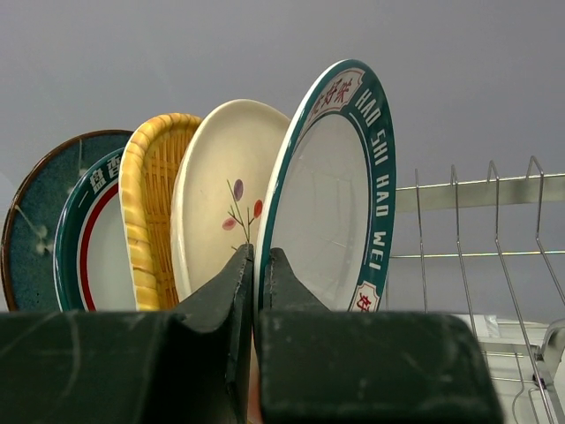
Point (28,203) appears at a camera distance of 8.2 inches.
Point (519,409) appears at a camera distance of 16.9 inches.
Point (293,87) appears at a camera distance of 16.1 inches.
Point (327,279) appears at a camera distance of 9.1 inches.
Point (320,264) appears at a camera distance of 8.7 inches.
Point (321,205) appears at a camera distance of 8.3 inches.
